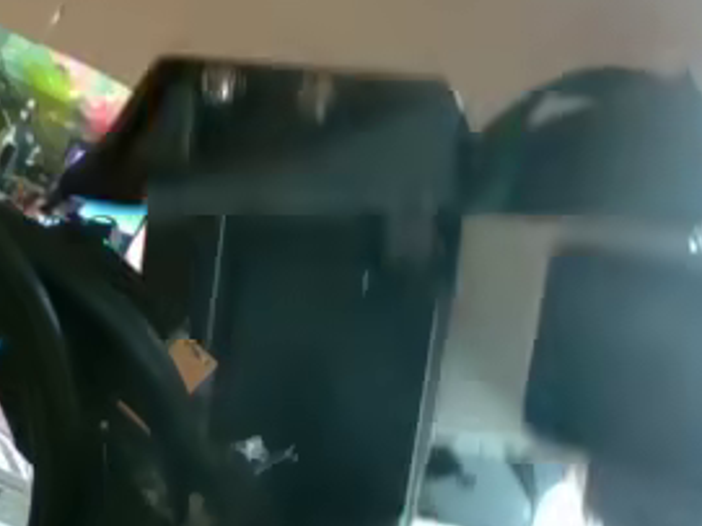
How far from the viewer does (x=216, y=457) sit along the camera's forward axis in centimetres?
8.7

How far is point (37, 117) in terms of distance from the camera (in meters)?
2.351

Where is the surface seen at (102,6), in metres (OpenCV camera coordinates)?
(-0.245, -0.254, 0.788)

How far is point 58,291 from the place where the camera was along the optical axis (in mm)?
97

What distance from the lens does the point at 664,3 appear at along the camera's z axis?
805mm

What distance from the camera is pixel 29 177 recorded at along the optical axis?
228.6 cm

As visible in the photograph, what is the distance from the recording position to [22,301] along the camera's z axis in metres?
0.093

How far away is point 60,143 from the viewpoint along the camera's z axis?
92.87 inches

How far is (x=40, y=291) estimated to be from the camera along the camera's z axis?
9.4 cm

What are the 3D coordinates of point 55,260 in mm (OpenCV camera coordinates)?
(-35, 0, 97)

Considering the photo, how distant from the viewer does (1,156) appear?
223.7 centimetres
